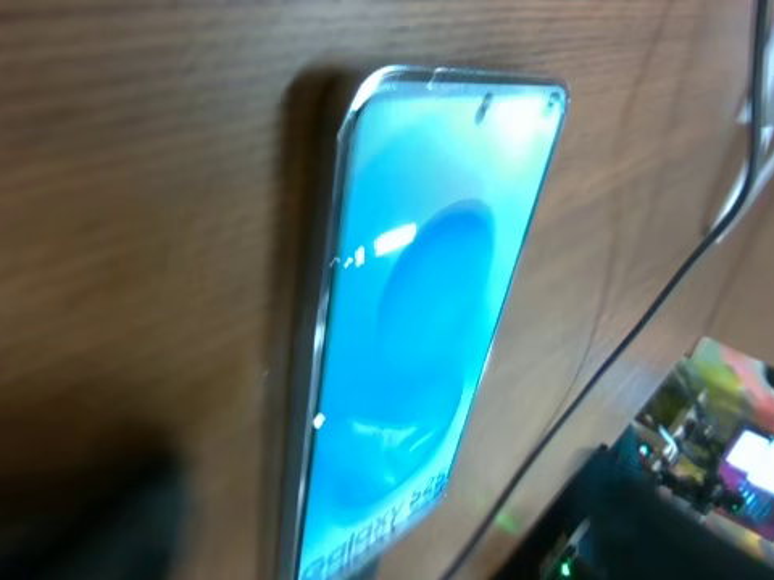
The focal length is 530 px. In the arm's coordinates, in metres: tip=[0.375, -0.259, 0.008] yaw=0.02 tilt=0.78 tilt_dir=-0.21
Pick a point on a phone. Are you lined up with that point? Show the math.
Phone: pixel (442, 134)
Where the gripper would land if it went straight down: (319, 420)
Offset right in the image ~ 0.032 m
Offset up in the image ~ 0.051 m
Image right, in the arm's axes = (cos(yaw), sin(yaw)) = (cos(0.02), sin(0.02)) = (1.000, 0.020)
Image up, in the arm's axes = (-sin(yaw), cos(yaw)) = (-0.020, 1.000)
Move = offset right * image right + offset up * image up = 0.032 * (1.000, 0.020) + 0.051 * (-0.020, 1.000) = (0.031, 0.052) m
Target = tip + move = (0.375, -0.259) + (0.031, 0.052) = (0.406, -0.207) m
Distance to move = sqrt(0.031**2 + 0.052**2) = 0.061 m
Lined up (within 0.02 m)? 0.061 >= 0.02, so no
